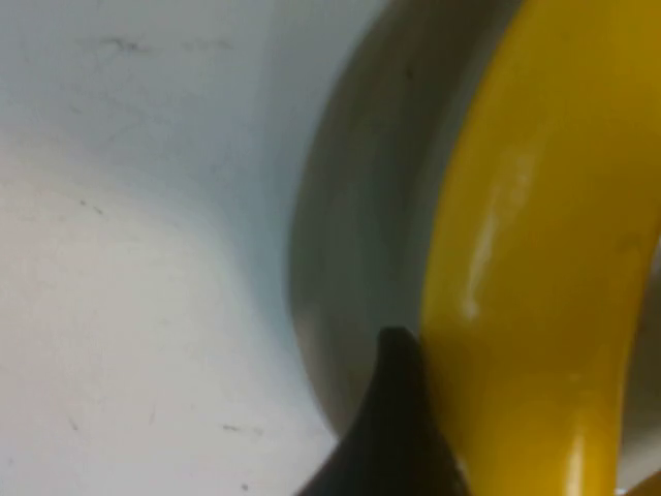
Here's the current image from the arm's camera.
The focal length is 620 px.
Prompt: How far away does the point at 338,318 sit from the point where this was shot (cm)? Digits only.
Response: 16

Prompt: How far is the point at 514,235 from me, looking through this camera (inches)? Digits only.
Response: 4

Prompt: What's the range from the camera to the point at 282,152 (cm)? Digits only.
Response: 14

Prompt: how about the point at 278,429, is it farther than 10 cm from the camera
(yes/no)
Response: Yes

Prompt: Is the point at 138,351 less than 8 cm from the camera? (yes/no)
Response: No

